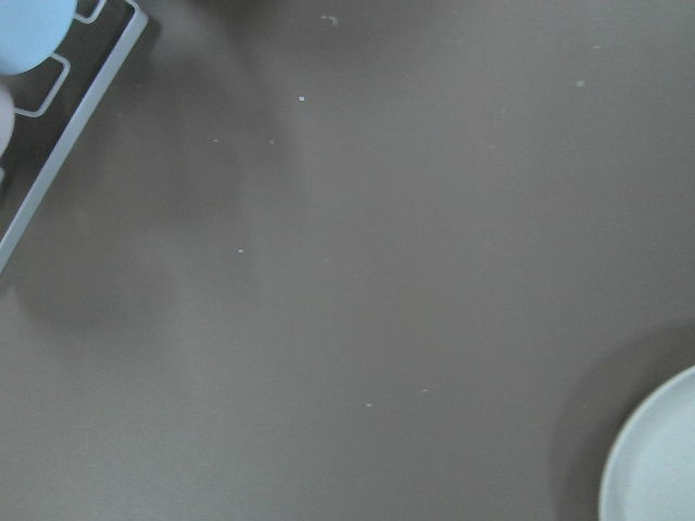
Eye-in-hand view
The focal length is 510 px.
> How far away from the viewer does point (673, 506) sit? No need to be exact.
332 millimetres
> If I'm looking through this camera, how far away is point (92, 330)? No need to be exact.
366 millimetres
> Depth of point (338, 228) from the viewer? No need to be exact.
348 millimetres
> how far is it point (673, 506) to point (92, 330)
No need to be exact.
418 millimetres
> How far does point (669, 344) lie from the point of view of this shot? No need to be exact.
331 millimetres
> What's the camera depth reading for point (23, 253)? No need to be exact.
368 millimetres
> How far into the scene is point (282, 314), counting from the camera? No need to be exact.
354 millimetres
